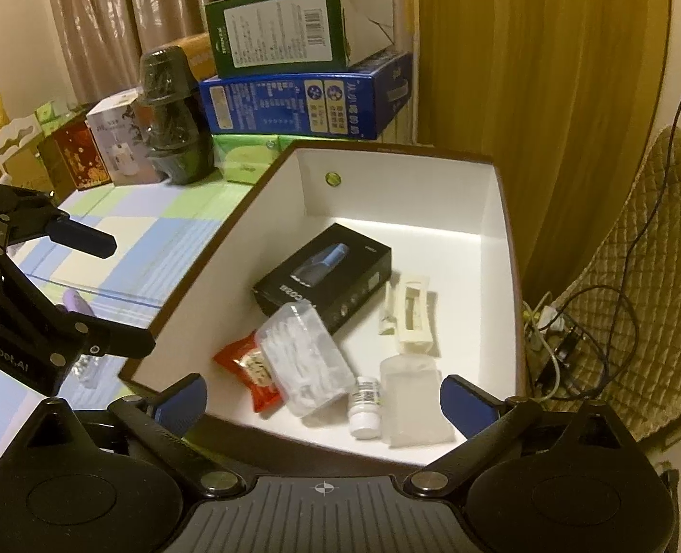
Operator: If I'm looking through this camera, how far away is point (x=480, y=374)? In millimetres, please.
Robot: 311mm
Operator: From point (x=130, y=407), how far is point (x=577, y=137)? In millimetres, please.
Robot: 785mm
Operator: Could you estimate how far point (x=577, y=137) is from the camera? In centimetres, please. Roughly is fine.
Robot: 56cm
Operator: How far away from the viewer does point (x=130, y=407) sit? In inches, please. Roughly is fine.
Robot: 3in
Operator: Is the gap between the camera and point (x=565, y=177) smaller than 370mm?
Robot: no
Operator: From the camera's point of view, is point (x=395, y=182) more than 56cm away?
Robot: no
